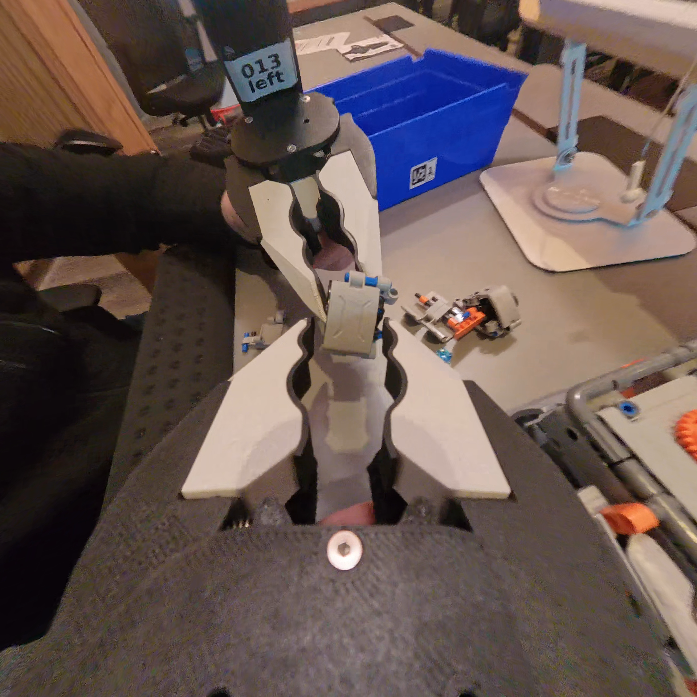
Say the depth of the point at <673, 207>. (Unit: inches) The depth is 13.5 in.
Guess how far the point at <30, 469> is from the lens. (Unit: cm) That's 24.1 cm.
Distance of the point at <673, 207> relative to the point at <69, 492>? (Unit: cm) I get 69.8 cm.
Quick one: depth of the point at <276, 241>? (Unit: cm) Depth: 16.9 cm.
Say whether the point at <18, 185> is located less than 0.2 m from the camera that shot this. nope
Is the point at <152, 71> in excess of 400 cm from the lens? nope
